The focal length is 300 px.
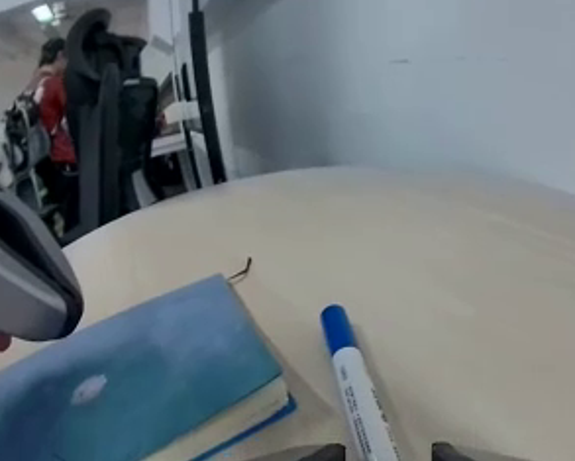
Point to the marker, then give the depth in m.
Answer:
[365, 424], 0.102 m

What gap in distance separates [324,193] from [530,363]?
384 mm

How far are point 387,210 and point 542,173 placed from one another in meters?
0.378

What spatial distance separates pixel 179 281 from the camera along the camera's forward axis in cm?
27.9

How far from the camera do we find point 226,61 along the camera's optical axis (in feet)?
5.985

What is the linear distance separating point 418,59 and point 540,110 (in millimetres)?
334

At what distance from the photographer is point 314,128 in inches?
45.04

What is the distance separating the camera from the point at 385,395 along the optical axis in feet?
0.415

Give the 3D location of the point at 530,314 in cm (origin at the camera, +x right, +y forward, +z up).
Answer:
(16.6, 15.2, -5.4)

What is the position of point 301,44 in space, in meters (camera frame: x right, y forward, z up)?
(0.016, 1.091, 0.702)

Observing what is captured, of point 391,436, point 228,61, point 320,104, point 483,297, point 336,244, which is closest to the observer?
point 391,436

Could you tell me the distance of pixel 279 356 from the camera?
16.9cm

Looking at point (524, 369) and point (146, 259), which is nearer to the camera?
point (524, 369)

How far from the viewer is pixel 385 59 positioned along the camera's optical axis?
0.754 metres

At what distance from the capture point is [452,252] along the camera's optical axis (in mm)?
249

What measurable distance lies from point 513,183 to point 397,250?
38.5cm

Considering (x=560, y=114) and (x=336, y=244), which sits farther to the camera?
(x=560, y=114)

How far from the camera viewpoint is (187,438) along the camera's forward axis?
0.113m
